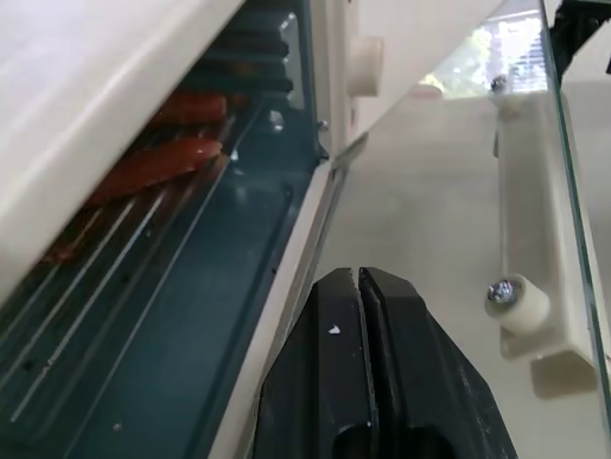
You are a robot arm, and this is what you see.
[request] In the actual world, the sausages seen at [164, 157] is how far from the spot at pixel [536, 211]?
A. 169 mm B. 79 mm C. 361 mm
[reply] A
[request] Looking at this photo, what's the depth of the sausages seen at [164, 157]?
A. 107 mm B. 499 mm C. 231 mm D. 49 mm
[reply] C
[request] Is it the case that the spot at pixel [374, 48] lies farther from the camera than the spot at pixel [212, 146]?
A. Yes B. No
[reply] A
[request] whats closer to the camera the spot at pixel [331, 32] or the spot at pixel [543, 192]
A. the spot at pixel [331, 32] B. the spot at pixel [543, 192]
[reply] B
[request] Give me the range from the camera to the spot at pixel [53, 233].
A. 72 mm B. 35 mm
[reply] A
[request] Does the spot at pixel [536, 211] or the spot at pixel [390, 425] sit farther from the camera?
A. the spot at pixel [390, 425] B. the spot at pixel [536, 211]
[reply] B
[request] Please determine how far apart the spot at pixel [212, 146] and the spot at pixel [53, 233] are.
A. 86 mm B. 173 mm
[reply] B
